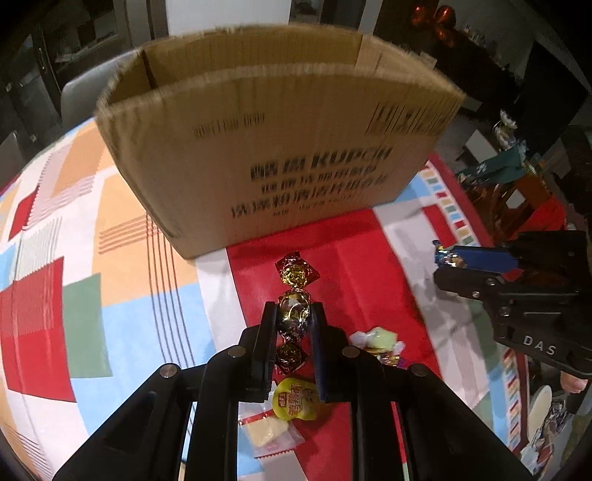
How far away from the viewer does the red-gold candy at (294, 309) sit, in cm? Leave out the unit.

11.9

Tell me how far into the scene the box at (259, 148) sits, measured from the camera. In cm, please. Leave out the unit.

10.8

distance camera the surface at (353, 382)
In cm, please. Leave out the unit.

6.7

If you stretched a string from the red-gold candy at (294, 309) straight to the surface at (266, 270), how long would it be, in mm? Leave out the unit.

84

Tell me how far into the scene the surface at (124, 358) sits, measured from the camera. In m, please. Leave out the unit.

0.147

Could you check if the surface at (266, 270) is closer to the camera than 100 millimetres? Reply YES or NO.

NO

